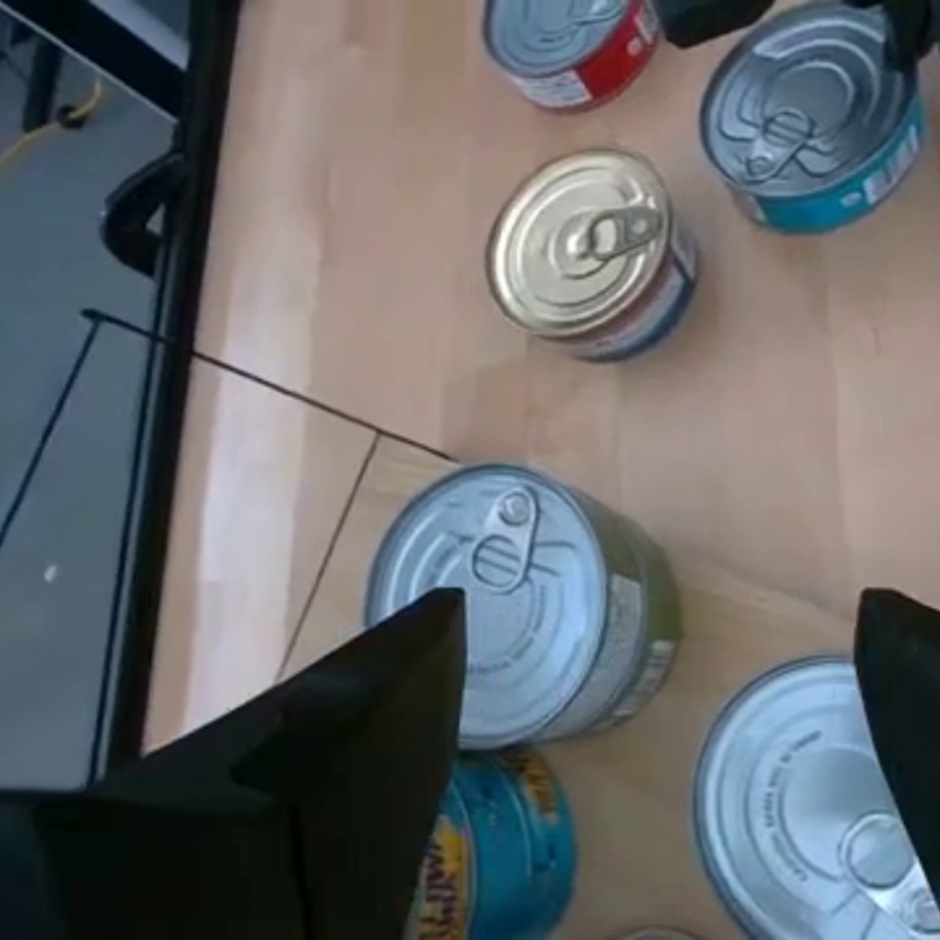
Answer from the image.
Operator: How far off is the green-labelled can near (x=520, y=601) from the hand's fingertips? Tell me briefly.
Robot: 14.7 cm in a straight line.
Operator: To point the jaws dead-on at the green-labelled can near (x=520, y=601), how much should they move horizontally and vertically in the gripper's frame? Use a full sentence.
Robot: Move the gripper 3.2 cm to the left and 6.5 cm down.
